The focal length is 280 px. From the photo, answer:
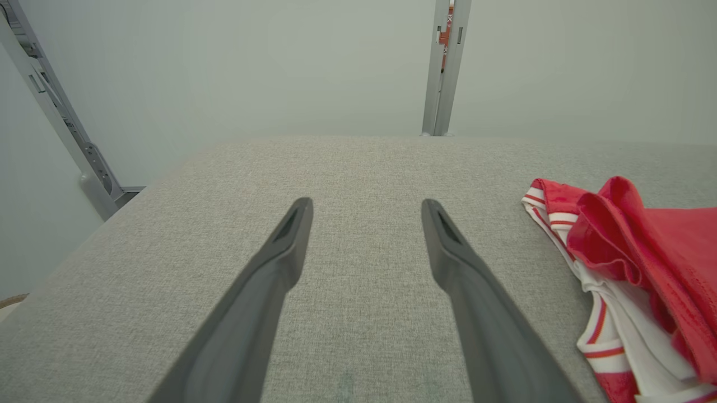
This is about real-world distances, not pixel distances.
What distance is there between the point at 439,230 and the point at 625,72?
918mm

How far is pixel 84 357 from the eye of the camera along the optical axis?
170 mm

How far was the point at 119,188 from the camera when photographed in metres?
0.868

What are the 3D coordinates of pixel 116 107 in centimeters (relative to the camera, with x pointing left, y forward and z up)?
(67.3, 72.6, 23.8)

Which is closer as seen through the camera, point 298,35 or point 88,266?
point 88,266

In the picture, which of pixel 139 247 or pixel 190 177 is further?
pixel 190 177

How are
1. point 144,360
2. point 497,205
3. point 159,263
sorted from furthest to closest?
point 497,205 → point 159,263 → point 144,360

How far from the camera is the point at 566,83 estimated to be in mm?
677

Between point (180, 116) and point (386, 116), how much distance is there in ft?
1.875

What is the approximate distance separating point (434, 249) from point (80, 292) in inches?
11.50

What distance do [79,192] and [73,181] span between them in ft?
0.094

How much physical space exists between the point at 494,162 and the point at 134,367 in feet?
1.317

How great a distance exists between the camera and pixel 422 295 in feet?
0.655

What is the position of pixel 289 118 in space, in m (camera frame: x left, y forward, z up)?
(0.190, 0.748, 0.205)

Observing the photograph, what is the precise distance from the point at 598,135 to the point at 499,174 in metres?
0.683

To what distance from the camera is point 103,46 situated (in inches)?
25.10

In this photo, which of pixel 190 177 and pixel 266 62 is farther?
pixel 266 62

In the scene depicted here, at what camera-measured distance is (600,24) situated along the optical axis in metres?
0.600

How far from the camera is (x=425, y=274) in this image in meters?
0.214

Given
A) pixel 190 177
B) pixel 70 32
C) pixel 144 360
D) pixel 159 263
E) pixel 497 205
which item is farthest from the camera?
pixel 70 32

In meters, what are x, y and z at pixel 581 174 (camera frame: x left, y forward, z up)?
(-0.270, 0.322, 0.022)

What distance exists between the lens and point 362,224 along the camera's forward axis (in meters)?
0.260

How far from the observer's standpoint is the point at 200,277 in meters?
0.219
